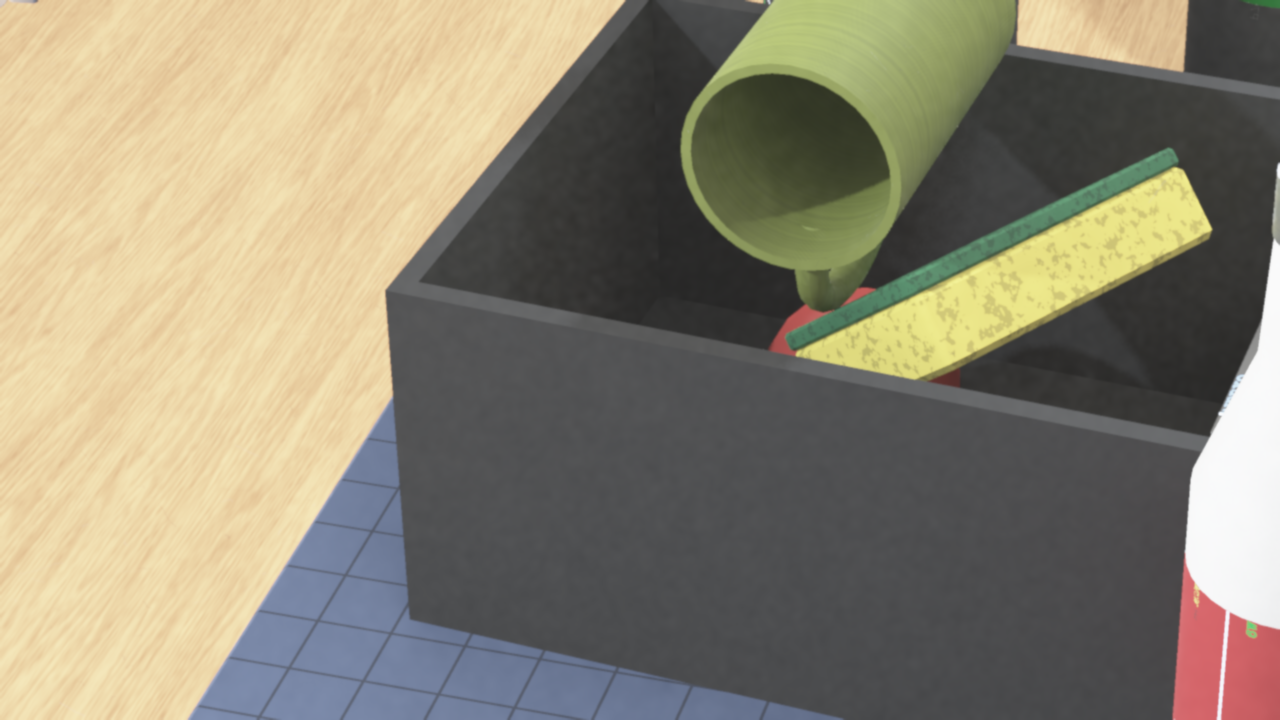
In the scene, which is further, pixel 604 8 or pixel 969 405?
pixel 604 8

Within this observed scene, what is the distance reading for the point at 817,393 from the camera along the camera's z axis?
3.275 ft

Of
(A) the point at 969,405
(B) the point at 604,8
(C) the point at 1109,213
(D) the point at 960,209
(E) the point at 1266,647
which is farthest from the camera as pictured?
(B) the point at 604,8

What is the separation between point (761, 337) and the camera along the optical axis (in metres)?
1.22

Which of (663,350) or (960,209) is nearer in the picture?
(663,350)

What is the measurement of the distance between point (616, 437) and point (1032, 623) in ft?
0.43

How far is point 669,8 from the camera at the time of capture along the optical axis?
3.880ft

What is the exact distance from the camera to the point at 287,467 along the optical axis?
2642mm

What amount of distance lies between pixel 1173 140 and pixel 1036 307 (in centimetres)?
11.6

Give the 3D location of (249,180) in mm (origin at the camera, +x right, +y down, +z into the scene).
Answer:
(-324, -149, 2986)

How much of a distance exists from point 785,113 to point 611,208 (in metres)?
0.11

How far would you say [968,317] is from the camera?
1038 mm

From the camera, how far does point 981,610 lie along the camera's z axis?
1018mm

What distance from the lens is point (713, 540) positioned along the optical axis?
1041 millimetres

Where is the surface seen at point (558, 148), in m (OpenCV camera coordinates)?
(-0.026, -0.066, 1.127)

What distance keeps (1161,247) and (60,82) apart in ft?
7.11

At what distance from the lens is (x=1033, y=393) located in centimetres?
119.2
